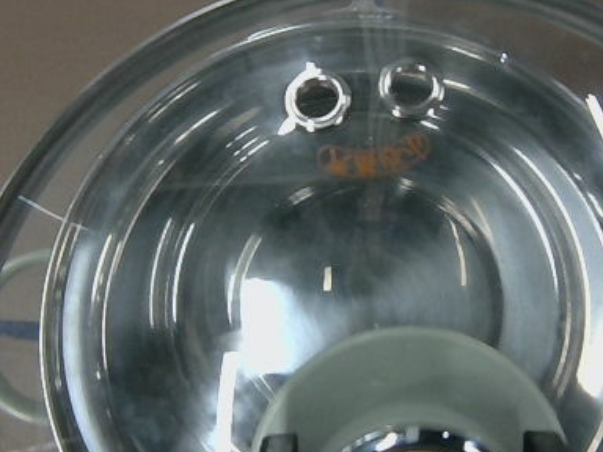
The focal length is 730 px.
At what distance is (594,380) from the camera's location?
0.870 feet

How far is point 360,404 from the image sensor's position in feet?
0.51

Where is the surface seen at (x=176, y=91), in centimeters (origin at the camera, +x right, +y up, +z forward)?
(-3.7, 4.0, 22.0)

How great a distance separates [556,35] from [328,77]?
0.07 metres

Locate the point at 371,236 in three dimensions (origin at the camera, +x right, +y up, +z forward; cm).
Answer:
(2.7, -0.4, 27.7)

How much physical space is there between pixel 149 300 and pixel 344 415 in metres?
0.12

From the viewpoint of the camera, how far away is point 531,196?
0.843ft

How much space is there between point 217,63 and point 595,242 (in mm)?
146

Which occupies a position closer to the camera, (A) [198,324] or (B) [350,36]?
(B) [350,36]

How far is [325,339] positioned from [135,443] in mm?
73

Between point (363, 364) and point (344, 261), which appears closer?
point (363, 364)

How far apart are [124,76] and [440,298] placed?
0.15m

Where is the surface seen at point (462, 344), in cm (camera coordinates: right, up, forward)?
(3.7, -2.7, 16.5)

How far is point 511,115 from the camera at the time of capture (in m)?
0.24

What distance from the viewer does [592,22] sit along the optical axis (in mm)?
200

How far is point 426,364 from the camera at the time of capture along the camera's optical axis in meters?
0.16

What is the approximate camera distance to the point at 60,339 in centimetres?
23.4

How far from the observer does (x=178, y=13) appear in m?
0.40

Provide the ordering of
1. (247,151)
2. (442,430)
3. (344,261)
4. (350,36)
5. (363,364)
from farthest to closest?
(344,261), (247,151), (350,36), (363,364), (442,430)

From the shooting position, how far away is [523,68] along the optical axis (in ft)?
0.73

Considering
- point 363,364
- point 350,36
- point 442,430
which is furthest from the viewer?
point 350,36

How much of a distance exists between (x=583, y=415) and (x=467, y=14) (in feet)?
0.51

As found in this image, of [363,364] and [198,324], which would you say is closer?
[363,364]
